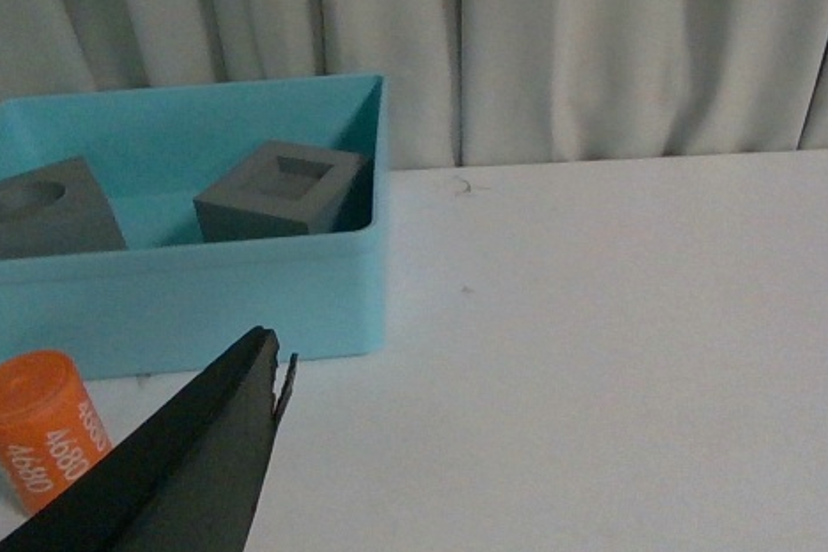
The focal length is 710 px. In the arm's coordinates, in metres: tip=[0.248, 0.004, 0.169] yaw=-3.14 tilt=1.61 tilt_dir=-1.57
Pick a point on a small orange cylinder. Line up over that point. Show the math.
Small orange cylinder: at (29, 406)
Spot straight below the gripper: below the picture
Error right in the picture ≈ -0.222 m
Error up in the picture ≈ 0.157 m
Picture right, in the arm's axes = (cos(yaw), sin(yaw)) = (cos(-3.14), sin(-3.14)) = (-1.000, -0.002)
Picture up, in the arm's axes = (-sin(yaw), cos(yaw)) = (0.002, -1.000)
Move = error right × picture right + error up × picture up = -0.222 × (-1.000, -0.002) + 0.157 × (0.002, -1.000) = (0.222, -0.157) m
Target = tip + move = (0.248, 0.004) + (0.222, -0.157) = (0.470, -0.153) m
Distance to move = √(0.222² + (-0.157)²) = 0.272 m
Lined up already (within 0.02 m)? 0.272 ≥ 0.02, so no
